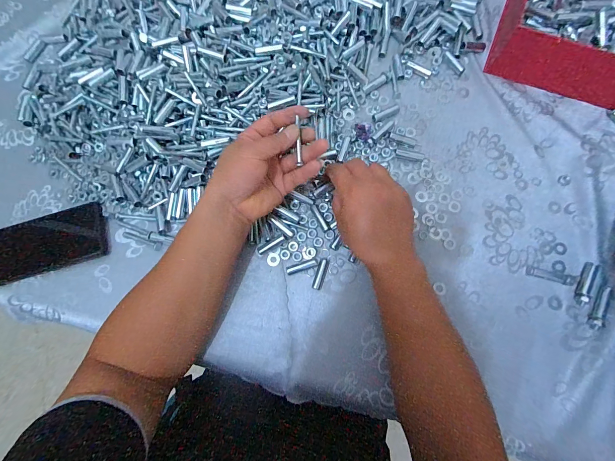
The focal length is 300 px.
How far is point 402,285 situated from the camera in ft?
1.040

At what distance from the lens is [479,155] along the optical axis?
16.30 inches

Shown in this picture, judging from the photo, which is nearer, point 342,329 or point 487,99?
point 342,329

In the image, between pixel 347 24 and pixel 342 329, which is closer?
pixel 342 329

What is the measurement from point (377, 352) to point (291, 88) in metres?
0.361

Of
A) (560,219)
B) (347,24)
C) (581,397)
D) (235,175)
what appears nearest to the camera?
(235,175)

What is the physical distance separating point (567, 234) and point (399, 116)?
270 mm

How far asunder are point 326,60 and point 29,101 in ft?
1.452

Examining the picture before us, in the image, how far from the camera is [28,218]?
41.4cm

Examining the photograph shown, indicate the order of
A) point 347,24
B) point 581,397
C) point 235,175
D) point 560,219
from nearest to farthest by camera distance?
point 235,175 → point 581,397 → point 560,219 → point 347,24

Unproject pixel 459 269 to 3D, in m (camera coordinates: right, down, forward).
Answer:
(0.196, 0.050, 0.382)

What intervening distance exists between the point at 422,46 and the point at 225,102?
0.303m

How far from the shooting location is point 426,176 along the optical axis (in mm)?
407

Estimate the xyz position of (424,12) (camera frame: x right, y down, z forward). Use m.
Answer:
(0.176, -0.330, 0.449)

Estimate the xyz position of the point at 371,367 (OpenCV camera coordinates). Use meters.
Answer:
(0.078, 0.166, 0.360)

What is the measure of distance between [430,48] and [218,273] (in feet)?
1.444

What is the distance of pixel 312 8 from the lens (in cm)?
42.7

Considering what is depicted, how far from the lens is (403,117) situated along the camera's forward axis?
0.430m

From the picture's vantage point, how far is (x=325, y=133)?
418 mm

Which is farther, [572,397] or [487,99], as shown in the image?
[487,99]

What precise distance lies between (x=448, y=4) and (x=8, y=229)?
71.6 centimetres

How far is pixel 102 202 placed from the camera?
1.351 feet

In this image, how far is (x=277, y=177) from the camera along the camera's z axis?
35.1 centimetres
